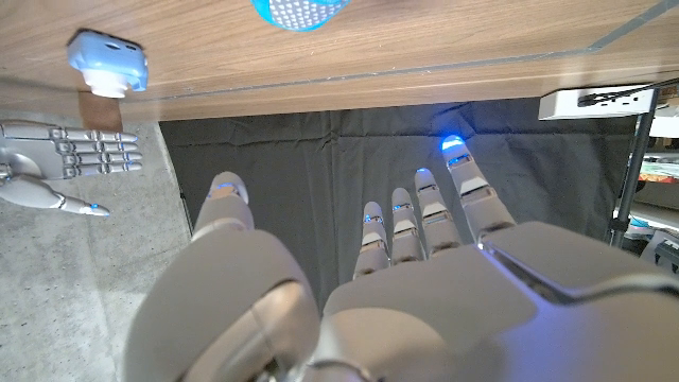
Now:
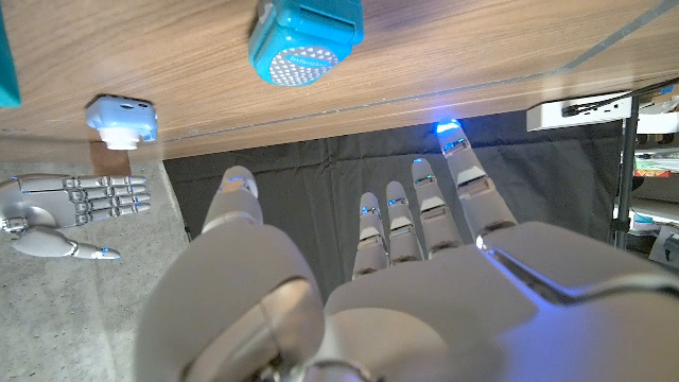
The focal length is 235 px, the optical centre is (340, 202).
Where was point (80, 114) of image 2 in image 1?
[62, 53]
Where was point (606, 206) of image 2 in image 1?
[607, 205]
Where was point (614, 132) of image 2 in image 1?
[627, 128]
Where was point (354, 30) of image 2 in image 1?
out of view
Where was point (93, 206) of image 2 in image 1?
[82, 160]
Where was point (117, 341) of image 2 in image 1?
[109, 299]
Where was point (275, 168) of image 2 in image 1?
[274, 139]
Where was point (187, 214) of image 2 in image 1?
[183, 181]
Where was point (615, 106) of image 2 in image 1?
[635, 99]
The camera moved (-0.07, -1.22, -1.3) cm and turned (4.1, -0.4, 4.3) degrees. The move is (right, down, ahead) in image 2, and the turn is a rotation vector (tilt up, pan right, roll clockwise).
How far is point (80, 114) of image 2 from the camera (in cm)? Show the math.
Match in image 1: (62, 53)
Lens distortion: small, but non-square pixels can throw off triangulation
Depth by eye ~ 31.0 cm
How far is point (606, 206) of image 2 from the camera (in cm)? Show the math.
Match in image 1: (607, 205)
Lens distortion: small
Without the rotation = (607, 205) rotated by (-4.1, 0.4, -4.3) degrees = (611, 202)
Disparity in x = 611 - 606 = 5 px, too small to triangulate
Depth by eye ~ 61.8 cm
